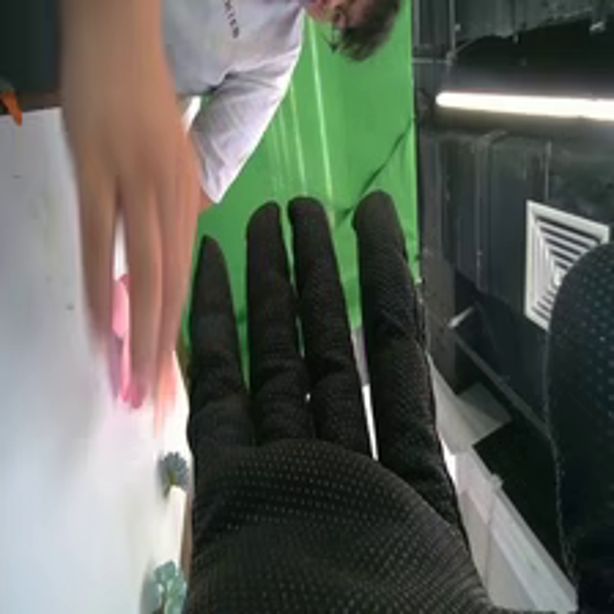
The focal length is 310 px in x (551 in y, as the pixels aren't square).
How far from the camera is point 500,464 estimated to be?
2.733 meters

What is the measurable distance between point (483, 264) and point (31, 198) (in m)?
2.594

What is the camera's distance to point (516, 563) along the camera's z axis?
2391 millimetres

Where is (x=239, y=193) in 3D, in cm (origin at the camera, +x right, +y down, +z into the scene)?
(-31.6, -28.3, 140.2)

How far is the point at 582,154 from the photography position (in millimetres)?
1604

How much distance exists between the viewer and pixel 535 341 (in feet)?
7.699

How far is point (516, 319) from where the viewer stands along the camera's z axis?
2.474m

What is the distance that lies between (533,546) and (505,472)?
0.455 meters

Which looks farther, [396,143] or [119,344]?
[396,143]

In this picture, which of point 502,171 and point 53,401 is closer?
point 53,401

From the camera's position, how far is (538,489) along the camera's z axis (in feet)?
8.114

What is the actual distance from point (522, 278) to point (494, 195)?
361 millimetres

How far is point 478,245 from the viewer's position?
2.342 m

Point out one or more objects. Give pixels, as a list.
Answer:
- pink flower [121, 360]

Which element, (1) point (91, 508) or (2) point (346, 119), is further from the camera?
(2) point (346, 119)

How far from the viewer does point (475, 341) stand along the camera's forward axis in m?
2.914

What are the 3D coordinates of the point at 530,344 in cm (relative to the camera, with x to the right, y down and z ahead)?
(171.9, 17.3, 239.4)

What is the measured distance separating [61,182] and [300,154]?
1.249 metres
